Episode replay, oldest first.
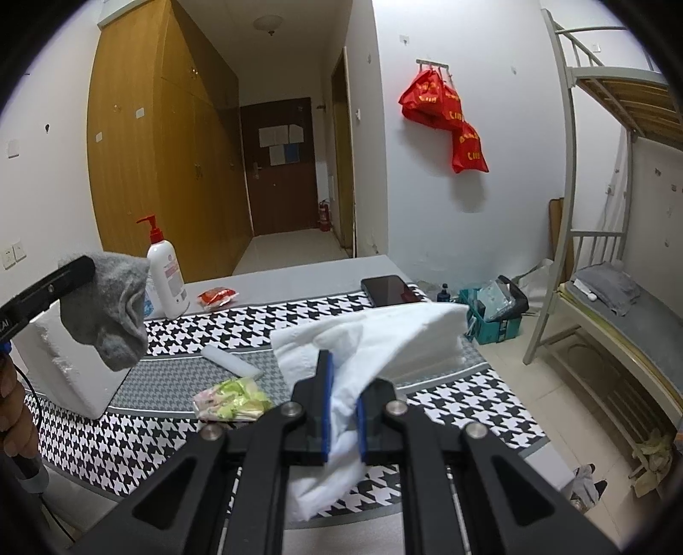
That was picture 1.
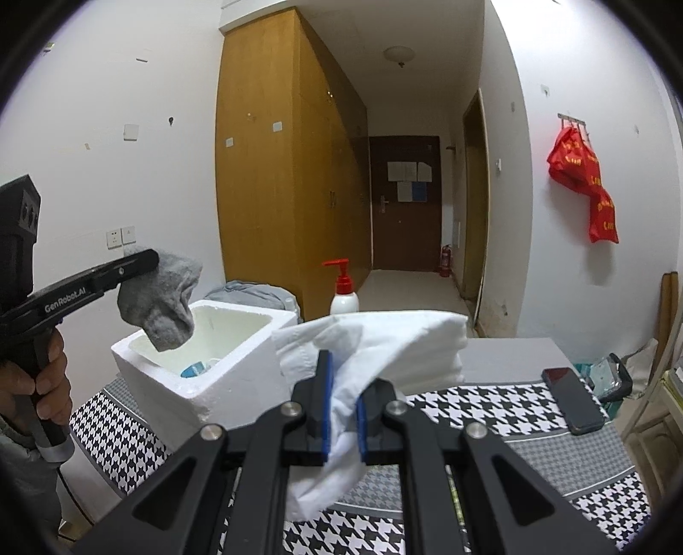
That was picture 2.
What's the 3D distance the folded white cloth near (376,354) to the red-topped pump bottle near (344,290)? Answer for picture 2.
30.2 cm

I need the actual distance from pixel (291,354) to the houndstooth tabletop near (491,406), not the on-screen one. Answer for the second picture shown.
34.8 cm

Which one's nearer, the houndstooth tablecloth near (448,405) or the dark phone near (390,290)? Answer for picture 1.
the houndstooth tablecloth

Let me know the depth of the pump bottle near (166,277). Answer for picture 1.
39.5 cm

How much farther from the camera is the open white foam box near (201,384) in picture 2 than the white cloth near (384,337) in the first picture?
6.8 cm

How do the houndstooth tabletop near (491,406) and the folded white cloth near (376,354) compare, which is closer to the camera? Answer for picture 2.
the folded white cloth

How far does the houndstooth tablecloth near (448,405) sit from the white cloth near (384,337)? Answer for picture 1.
19.3 cm

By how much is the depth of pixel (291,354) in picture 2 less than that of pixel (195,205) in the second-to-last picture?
155.2 cm

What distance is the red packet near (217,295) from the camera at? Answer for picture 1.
44.4 cm

